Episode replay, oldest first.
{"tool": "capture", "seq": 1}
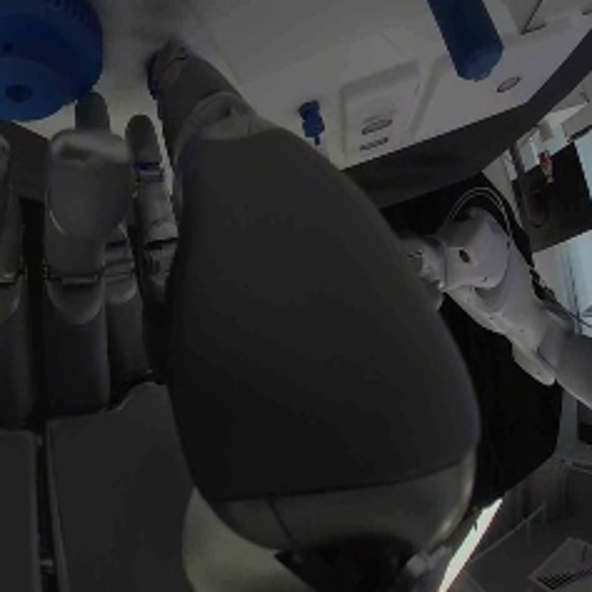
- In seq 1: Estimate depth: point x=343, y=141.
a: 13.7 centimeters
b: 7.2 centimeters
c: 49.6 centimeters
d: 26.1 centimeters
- d
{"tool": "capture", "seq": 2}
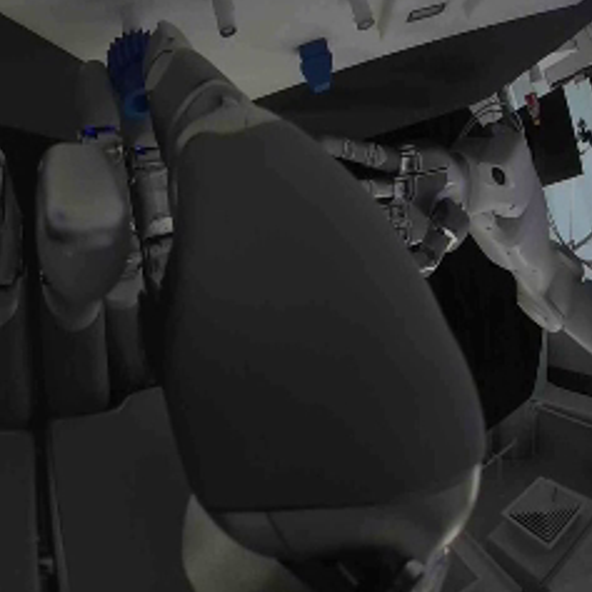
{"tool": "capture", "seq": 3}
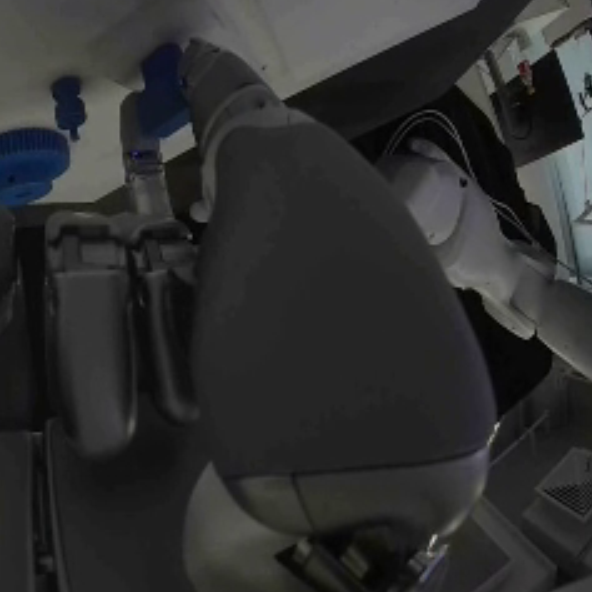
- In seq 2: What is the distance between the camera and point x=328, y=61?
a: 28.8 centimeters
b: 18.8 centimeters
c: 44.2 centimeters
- b
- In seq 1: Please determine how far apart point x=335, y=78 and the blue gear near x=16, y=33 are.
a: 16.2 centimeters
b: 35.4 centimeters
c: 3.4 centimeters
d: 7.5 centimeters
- a
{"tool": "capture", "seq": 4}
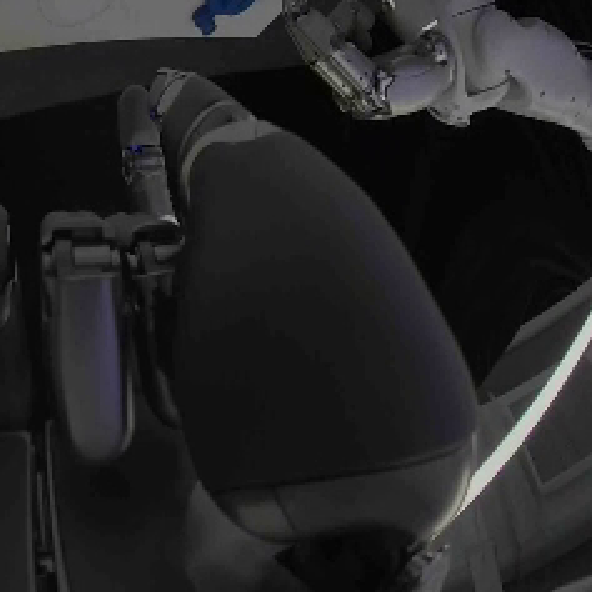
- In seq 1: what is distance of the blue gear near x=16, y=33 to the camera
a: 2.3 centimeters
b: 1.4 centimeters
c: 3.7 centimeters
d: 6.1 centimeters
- d
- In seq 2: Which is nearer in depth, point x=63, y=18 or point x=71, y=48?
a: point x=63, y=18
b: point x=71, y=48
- a
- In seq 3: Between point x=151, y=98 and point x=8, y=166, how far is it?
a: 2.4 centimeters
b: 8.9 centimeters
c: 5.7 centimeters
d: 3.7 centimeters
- b
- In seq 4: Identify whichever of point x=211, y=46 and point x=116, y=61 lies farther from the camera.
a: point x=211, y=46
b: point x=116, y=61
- a
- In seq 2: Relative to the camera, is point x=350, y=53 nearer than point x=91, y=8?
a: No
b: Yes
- a
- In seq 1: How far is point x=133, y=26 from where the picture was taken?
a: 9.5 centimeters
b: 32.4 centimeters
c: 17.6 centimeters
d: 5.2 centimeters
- a
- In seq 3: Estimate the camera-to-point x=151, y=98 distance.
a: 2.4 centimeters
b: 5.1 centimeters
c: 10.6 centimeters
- c
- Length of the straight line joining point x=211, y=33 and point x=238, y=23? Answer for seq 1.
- 1.0 centimeters
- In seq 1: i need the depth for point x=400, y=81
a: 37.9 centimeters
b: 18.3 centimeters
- b
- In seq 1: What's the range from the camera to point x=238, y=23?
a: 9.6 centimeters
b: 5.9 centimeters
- a
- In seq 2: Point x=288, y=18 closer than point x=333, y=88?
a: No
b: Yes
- b
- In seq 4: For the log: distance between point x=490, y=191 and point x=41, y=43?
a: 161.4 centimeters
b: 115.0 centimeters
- b
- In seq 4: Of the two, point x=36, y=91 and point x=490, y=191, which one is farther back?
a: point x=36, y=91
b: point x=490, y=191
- b
